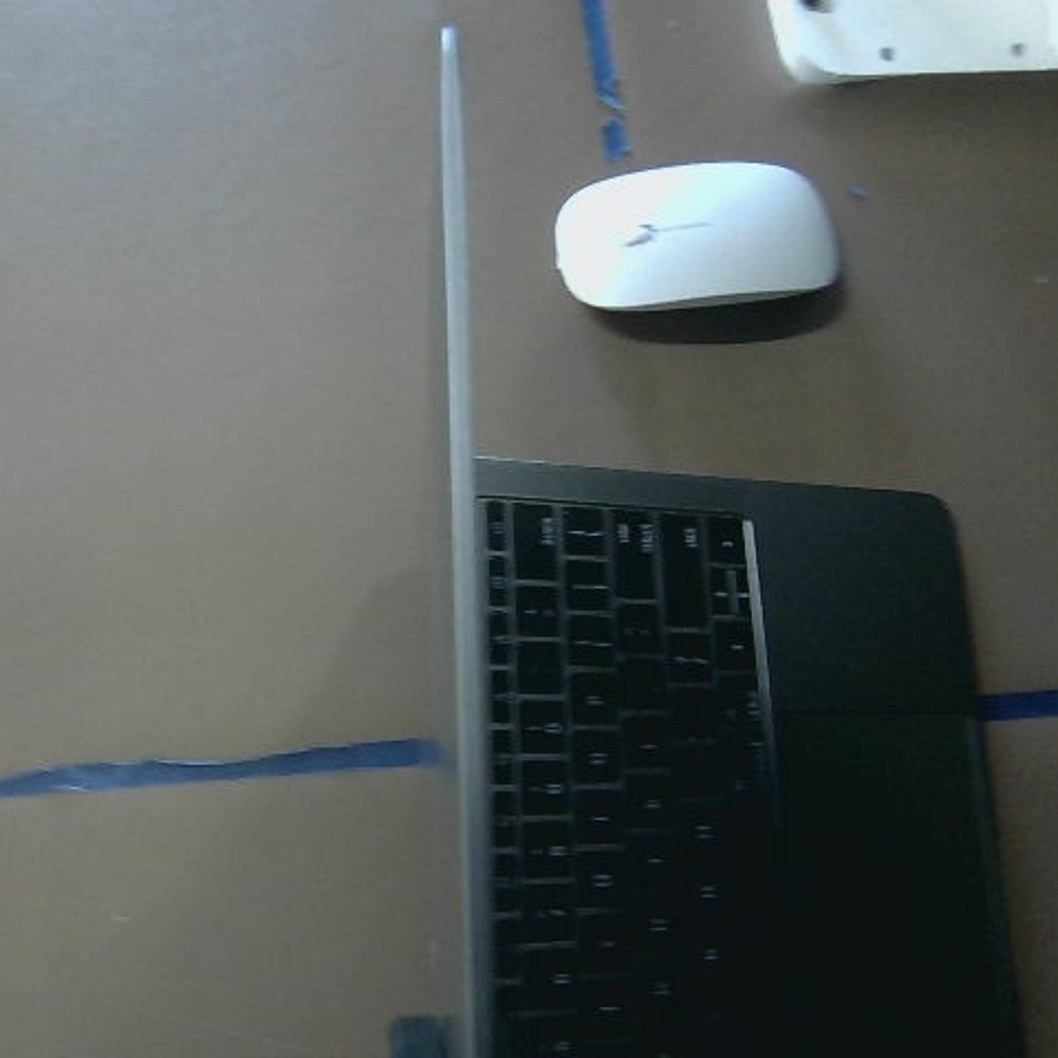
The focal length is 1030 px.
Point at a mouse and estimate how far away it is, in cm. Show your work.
Pixel: (699, 232)
Endpoints: (557, 248), (829, 221)
Span in the image = sqrt((829 - 557)**2 + (248 - 221)**2) = 273 px
Real span ~ 10.8 cm
Distance = focal length * real span / span in the image = 1030 * 10.8 / 273 = 40.7 cm
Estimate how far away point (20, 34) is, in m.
0.45
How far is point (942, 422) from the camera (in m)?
0.41
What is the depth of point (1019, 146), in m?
0.43
